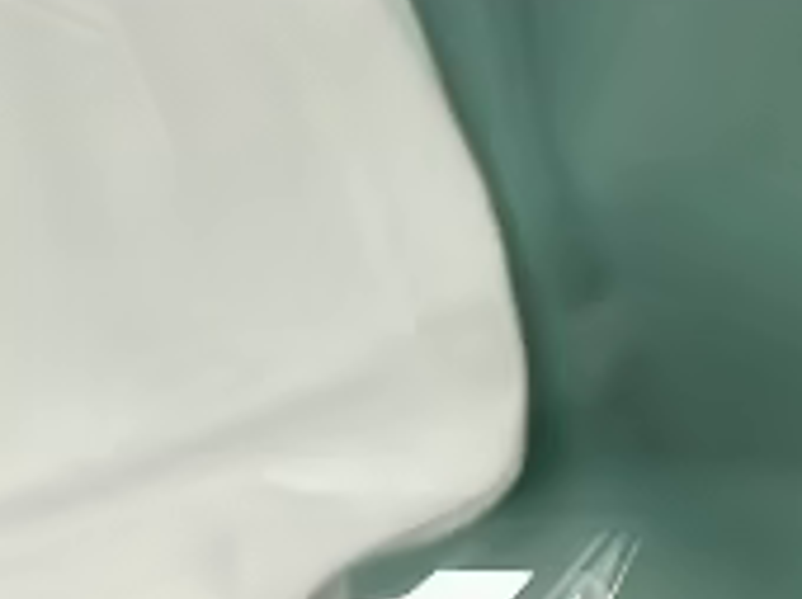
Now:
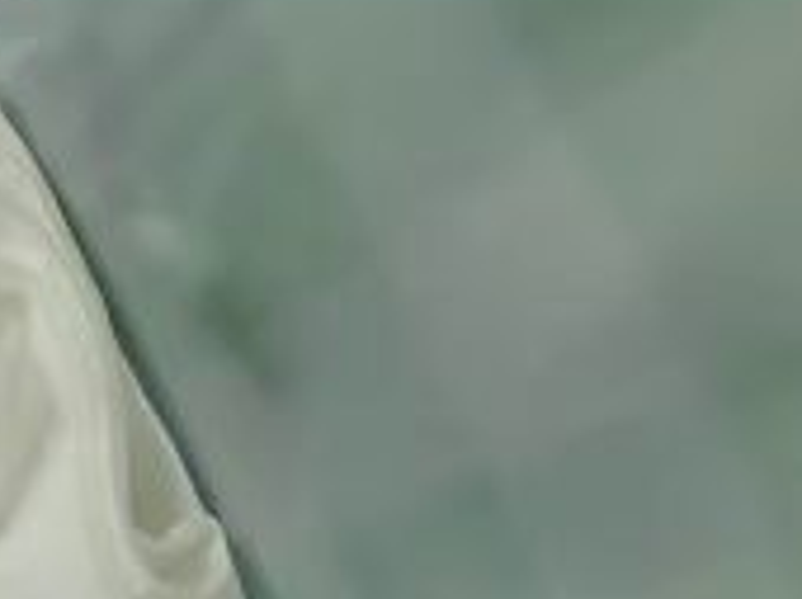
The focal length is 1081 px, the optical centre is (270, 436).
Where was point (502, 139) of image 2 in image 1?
out of view
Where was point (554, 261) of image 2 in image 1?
out of view
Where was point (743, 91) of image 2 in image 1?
out of view
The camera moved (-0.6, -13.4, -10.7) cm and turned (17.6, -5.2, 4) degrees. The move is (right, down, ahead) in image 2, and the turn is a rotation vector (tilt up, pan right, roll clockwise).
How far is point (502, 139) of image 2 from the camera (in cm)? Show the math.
Match in image 1: out of view, so can't triangulate
Depth by eye ≈ 17.7 cm
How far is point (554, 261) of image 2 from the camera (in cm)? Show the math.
Match in image 1: out of view, so can't triangulate
Depth by eye ≈ 17.8 cm
